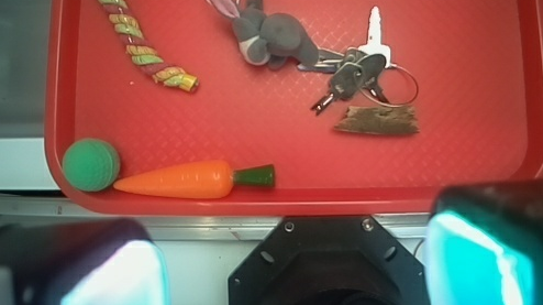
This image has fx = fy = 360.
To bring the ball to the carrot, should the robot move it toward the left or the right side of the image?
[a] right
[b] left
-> [a] right
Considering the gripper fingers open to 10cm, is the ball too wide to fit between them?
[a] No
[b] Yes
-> [a] No
